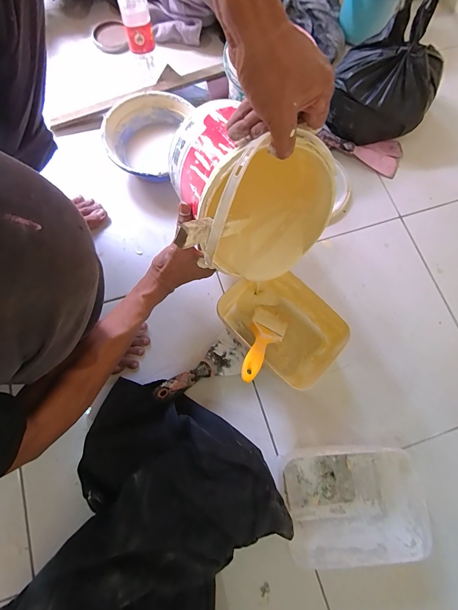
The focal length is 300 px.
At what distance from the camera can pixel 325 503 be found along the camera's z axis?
1.548ft

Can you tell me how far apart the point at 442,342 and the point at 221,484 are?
18.65 inches

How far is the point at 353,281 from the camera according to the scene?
57.8cm

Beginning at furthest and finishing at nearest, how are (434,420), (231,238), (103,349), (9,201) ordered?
(434,420) → (231,238) → (103,349) → (9,201)

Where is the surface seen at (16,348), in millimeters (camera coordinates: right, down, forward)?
(-133, 27, 185)

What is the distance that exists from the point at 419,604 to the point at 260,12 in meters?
0.74

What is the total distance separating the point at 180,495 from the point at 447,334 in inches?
21.17

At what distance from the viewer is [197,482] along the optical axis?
1.222 ft

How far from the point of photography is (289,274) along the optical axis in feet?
1.62

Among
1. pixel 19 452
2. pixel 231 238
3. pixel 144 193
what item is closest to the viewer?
pixel 19 452

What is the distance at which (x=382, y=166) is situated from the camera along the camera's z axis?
0.64 meters

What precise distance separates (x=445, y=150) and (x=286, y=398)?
65.2 cm

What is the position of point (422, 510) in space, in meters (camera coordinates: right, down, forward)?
(0.266, 0.284, 0.406)

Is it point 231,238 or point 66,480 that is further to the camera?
point 66,480

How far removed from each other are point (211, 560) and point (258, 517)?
0.299ft

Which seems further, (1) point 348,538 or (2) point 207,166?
(1) point 348,538

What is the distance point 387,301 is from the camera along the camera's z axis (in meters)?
0.57

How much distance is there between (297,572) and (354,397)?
0.28m

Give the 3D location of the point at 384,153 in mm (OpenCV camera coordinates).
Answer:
(343, -335, 650)

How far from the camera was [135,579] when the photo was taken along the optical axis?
1.253 ft

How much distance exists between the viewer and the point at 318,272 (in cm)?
57.9

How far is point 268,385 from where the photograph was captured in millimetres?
528

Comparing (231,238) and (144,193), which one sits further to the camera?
(144,193)
